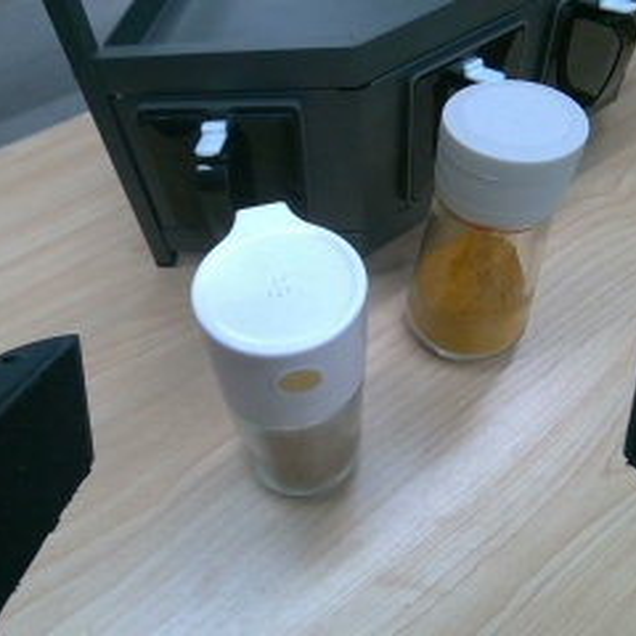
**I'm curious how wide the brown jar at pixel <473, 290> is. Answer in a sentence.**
The real width of the brown jar at pixel <473, 290> is roughly 0.060 m.

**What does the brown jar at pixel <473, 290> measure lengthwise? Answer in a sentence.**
In the real world, the longest dimension of the brown jar at pixel <473, 290> is about 0.172 m.

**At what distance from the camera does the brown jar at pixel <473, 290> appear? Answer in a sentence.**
In this image, the depth of the brown jar at pixel <473, 290> is roughly 0.334 m.

